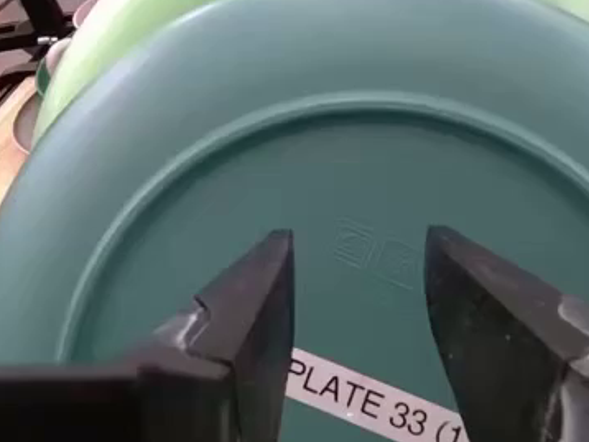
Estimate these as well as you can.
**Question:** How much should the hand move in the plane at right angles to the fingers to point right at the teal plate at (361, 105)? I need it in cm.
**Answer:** right 0.0 / up 3.1

